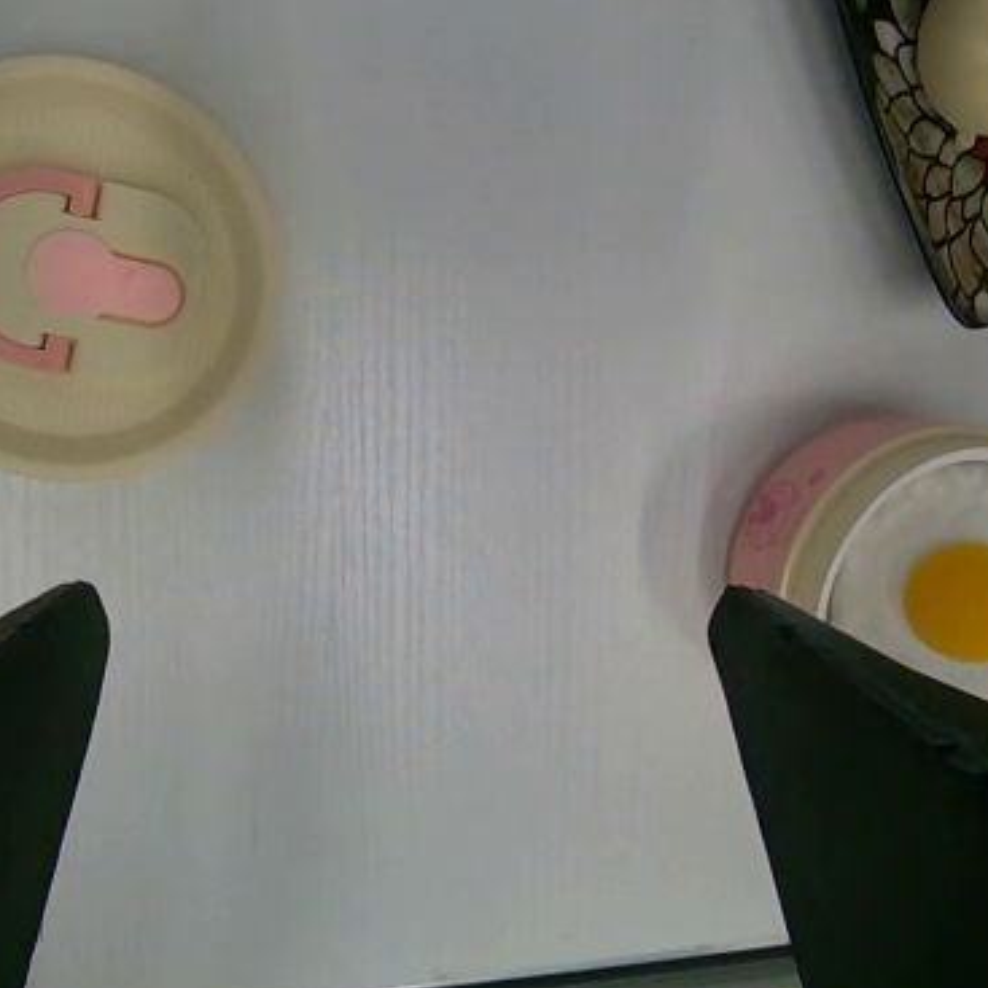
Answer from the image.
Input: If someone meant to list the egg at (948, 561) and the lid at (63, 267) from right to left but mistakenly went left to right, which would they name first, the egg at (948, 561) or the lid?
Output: the lid
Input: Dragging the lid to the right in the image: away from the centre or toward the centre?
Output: toward the centre
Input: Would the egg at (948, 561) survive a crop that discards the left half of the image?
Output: yes
